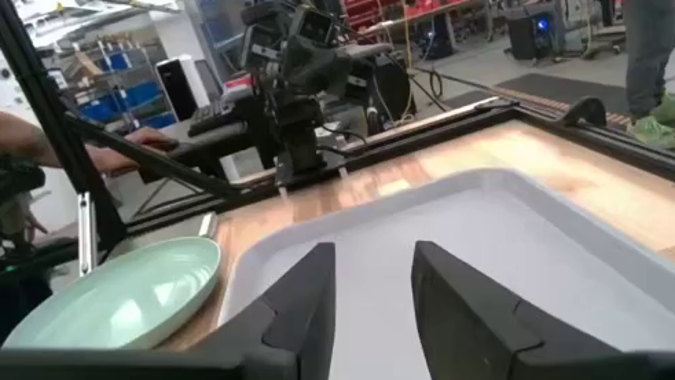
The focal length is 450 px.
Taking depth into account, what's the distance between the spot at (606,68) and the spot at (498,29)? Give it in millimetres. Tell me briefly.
The straight-line distance between the spot at (606,68) and the spot at (498,29) is 1747 millimetres.
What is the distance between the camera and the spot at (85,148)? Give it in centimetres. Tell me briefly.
The spot at (85,148) has a depth from the camera of 72.0 centimetres.
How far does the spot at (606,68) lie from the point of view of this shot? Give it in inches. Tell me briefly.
The spot at (606,68) appears at a camera distance of 164.6 inches.
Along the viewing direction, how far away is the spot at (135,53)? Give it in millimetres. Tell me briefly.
The range from the camera to the spot at (135,53) is 5045 millimetres.
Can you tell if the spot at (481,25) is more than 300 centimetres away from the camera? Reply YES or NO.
YES.
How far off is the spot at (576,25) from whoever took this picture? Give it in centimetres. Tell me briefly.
The camera is separated from the spot at (576,25) by 509.4 centimetres.
